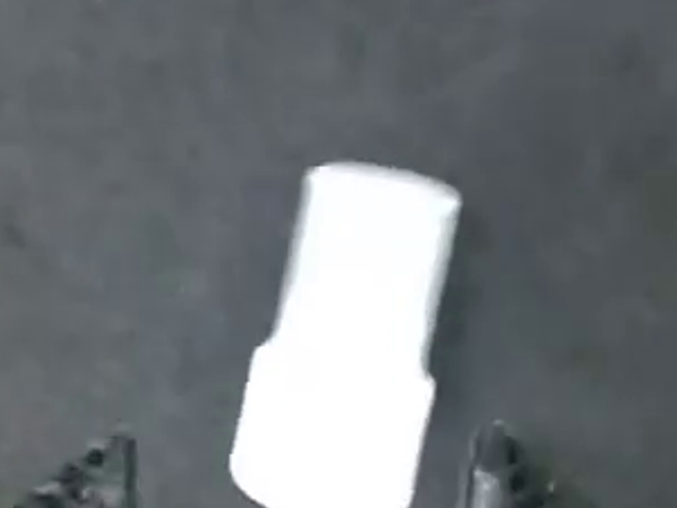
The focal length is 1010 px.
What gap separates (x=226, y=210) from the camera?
134 millimetres

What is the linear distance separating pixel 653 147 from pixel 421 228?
1.25 inches

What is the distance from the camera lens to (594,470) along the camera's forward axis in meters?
0.15

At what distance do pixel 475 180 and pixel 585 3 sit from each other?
0.03 metres

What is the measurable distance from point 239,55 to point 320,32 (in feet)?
0.03

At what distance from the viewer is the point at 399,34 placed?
0.13 metres

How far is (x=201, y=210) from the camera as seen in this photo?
0.13 metres

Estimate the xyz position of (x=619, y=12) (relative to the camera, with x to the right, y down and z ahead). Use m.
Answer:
(0.034, -0.029, 0.130)

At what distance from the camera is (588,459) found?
149 mm

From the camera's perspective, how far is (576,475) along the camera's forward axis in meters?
0.15

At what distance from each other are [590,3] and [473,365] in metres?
0.05

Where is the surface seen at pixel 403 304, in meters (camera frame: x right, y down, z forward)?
(0.008, 0.006, 0.130)

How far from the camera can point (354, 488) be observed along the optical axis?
128 millimetres

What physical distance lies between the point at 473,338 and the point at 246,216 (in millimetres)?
36

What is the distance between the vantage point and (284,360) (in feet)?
0.42

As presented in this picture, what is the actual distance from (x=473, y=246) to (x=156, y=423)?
0.05 meters

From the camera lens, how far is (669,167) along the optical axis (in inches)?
5.36

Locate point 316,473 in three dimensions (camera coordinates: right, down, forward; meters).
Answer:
(-0.003, 0.028, 0.127)
